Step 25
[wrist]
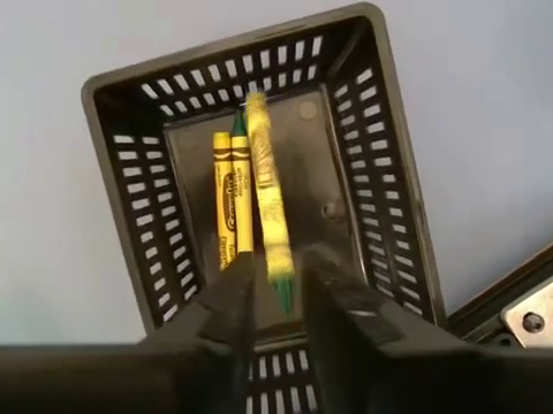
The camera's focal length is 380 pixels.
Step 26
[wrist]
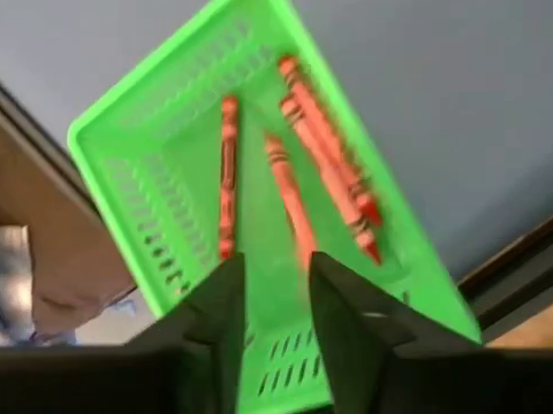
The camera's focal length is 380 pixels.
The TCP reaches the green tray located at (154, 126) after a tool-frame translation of 5.9 cm left, 2.5 cm up and 10.4 cm forward.
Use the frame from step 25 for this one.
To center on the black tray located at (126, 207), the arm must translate left.
